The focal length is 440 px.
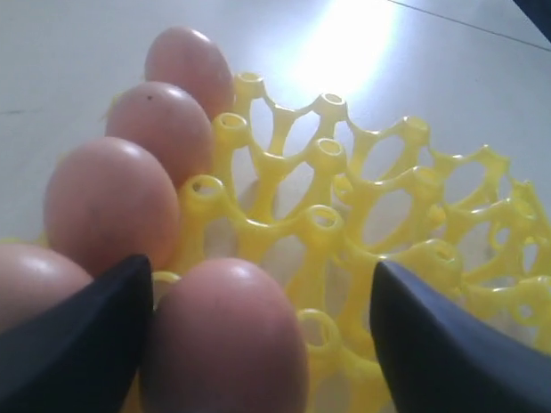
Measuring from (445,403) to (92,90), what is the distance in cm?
26.3

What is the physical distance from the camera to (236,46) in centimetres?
35.8

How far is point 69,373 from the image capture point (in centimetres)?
6.6

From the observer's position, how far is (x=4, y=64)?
27.2 centimetres

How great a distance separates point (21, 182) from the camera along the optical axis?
0.210m

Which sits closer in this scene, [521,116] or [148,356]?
[148,356]

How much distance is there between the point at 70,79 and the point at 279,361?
24.8cm

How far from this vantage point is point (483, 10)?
2.056ft

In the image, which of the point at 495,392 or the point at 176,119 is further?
the point at 176,119

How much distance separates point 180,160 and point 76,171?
4.0 cm

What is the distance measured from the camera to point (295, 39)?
396mm

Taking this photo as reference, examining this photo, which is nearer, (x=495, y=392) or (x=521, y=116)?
(x=495, y=392)

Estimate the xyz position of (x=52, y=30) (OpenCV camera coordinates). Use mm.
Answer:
(-160, -127, 312)

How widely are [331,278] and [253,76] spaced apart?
0.110 meters

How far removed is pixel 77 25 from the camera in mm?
324

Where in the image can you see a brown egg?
(222, 343)

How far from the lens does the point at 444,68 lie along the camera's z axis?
1.437 ft

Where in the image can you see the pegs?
(325,218)

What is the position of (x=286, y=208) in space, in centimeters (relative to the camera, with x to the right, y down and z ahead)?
(0.6, 0.1, 24.3)
